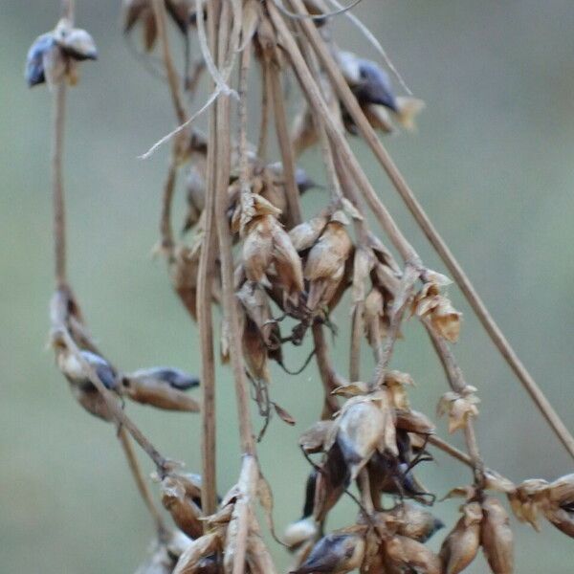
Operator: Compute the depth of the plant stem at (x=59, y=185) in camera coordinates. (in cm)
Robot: 11.1 centimetres
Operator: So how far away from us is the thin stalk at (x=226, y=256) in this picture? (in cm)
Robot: 9.3 centimetres
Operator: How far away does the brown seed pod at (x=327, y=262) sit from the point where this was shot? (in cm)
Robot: 9.2 centimetres
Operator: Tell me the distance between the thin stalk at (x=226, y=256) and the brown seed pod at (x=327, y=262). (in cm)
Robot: 0.6 centimetres
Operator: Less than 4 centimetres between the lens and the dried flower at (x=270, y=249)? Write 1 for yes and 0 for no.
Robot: 0
